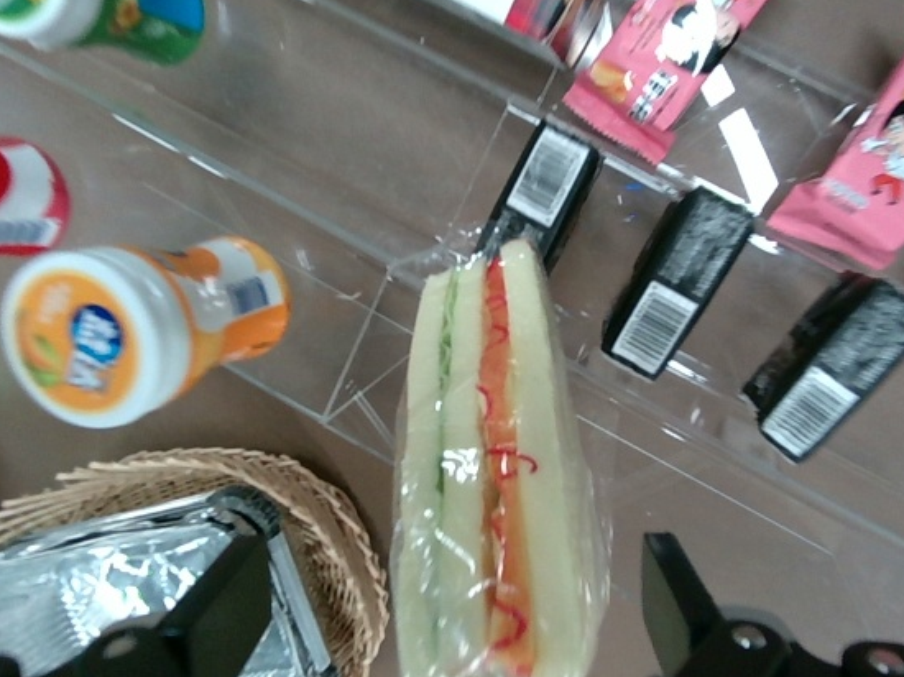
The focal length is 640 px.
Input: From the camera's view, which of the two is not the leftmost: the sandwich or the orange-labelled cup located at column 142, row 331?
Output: the sandwich
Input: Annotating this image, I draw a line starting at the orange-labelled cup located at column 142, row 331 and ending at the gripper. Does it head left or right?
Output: right
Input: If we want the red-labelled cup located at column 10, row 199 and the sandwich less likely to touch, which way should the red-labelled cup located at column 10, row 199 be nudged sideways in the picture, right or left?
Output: left
